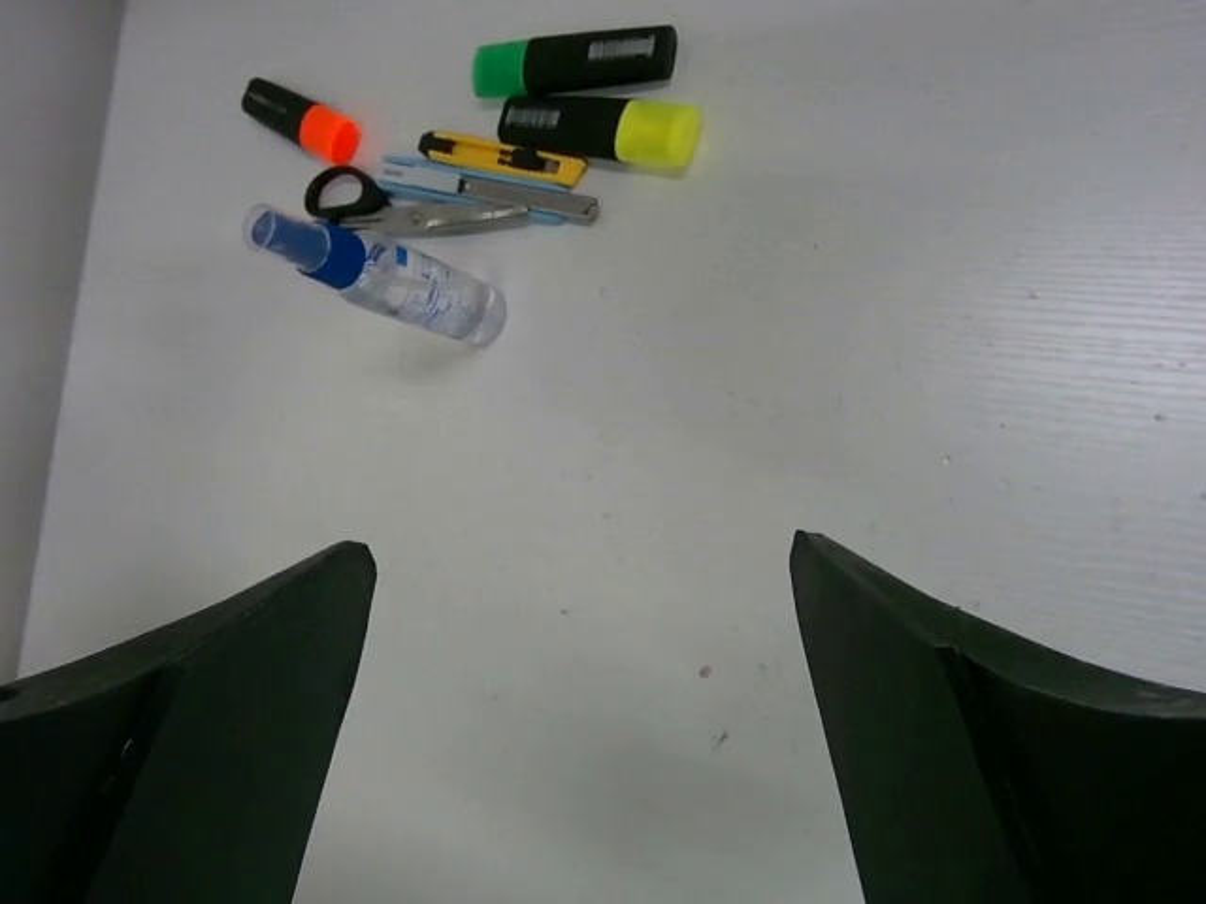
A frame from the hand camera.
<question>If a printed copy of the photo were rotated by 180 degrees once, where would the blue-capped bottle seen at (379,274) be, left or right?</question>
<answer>right</answer>
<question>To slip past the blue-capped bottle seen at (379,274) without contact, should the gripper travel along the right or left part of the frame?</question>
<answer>right</answer>
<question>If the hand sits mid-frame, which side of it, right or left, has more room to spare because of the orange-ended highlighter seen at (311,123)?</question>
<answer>right</answer>
